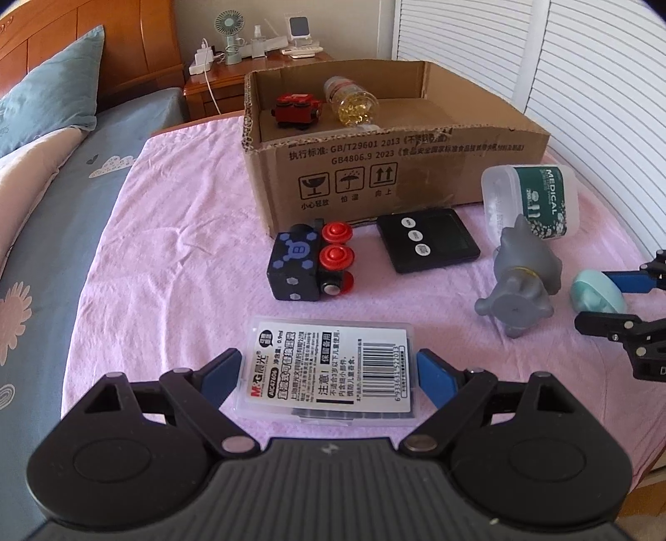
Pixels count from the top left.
Pixel (401, 352) has a depth from the camera of 0.14 metres.
Of pixel (460, 212) and pixel (352, 142), the one in front from the camera's view is pixel (352, 142).
The photo places pixel (95, 163) at a depth of 0.51 metres.
Measured point to point, pixel (334, 39) and pixel (95, 163) are 1.04 metres apart.
As the crow flies, pixel (352, 142) to pixel (444, 257) is 0.10 metres.
Seen from the camera, of pixel (334, 39) and pixel (444, 257) the further one is pixel (334, 39).
The distance of pixel (460, 212) from pixel (164, 155) is about 0.34 metres.
Looking through the camera, pixel (164, 155) is about 0.33 metres away.
